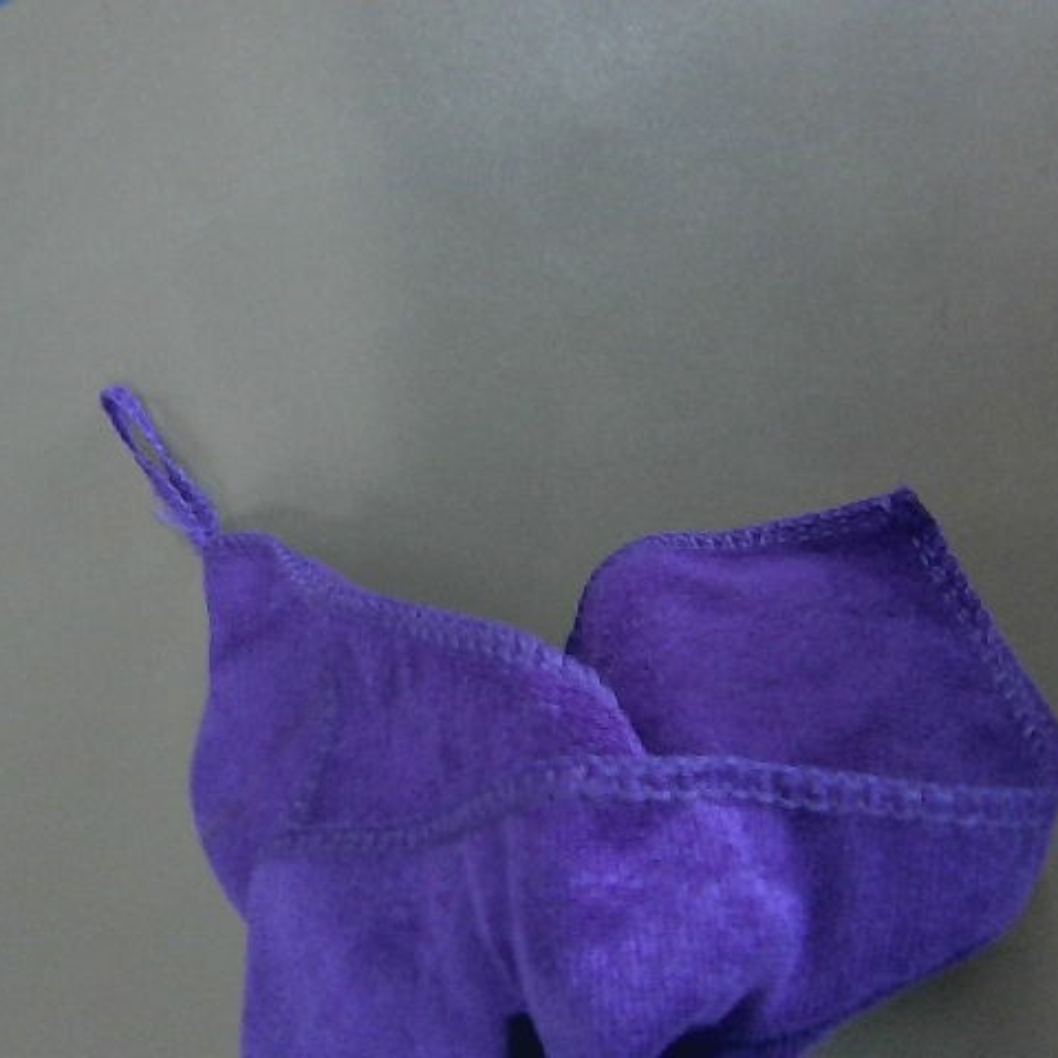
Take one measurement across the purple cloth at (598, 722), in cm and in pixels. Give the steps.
Real size: about 18.6 cm
Endpoints: (203, 722), (1056, 722)
Apparent size = 1056 - 203 = 853 px
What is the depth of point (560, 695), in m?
0.179
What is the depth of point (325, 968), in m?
0.187
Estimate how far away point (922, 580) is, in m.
0.213
